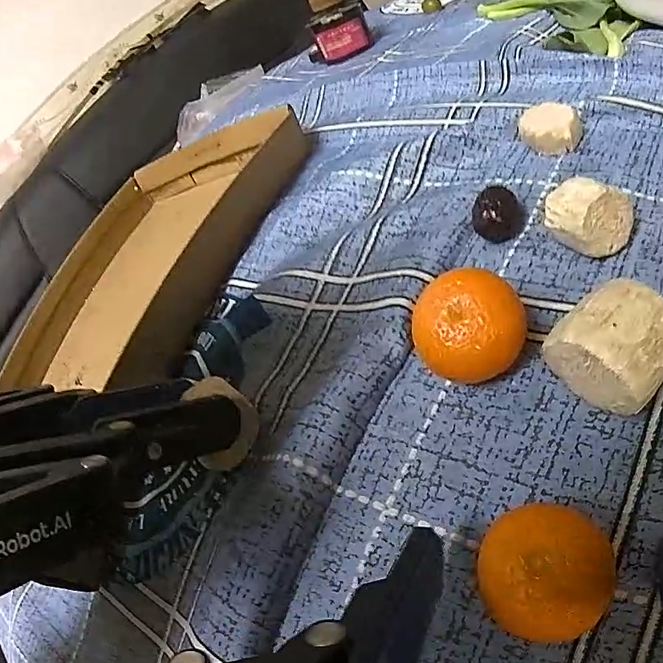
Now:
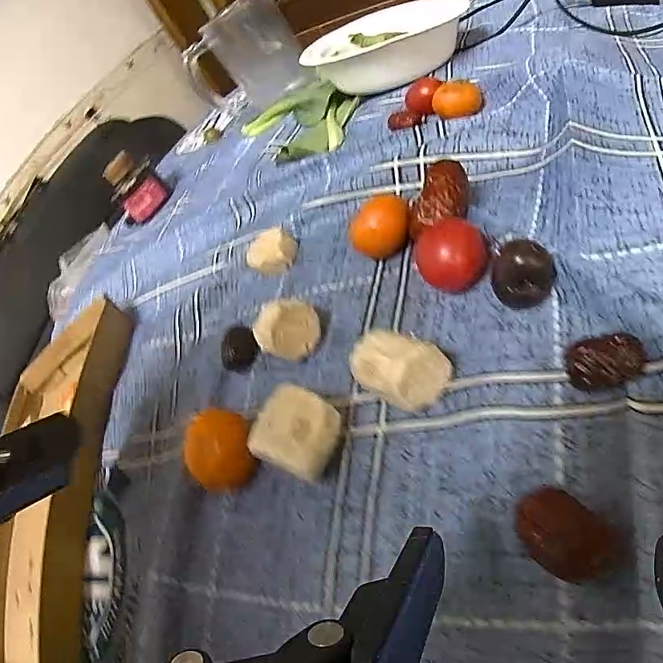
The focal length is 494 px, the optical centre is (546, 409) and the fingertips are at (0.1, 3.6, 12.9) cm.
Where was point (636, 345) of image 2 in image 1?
out of view
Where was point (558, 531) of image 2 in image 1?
out of view
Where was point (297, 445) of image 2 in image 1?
[644, 360]
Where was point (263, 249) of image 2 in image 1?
[548, 119]
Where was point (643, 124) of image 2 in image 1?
out of view
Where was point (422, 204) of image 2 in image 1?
out of view
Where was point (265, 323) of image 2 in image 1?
[575, 196]
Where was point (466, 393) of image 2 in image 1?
out of view
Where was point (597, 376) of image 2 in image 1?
out of view
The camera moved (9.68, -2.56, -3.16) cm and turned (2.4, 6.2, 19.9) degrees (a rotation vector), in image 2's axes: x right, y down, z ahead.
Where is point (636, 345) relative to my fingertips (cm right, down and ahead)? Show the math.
Same point in image 1: out of view, so can't triangulate
Depth by eye ≈ 16.1 cm
Right of the camera = (x - centre x) × depth / focal length = (636 - 546) × 16.1 / 494 = 2.9 cm
Down from the camera = (y - centre y) × depth / focal length = (345 - 409) × 16.1 / 494 = -2.1 cm
From the fingertips = (right, down, depth) - fingertips = (2.9, -2.1, 16.1) - (0.1, 3.6, 12.9) = (2.8, -5.7, 3.2) cm
Between the fingers? no
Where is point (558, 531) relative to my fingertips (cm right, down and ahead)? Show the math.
Same point in image 1: out of view, so can't triangulate
Depth by eye ≈ 13.6 cm
Right of the camera = (x - centre x) × depth / focal length = (558 - 546) × 13.6 / 494 = 0.3 cm
Down from the camera = (y - centre y) × depth / focal length = (531 - 409) × 13.6 / 494 = 3.4 cm
From the fingertips = (right, down, depth) - fingertips = (0.3, 3.4, 13.6) - (0.1, 3.6, 12.9) = (0.2, -0.2, 0.7) cm
Between the fingers? maybe
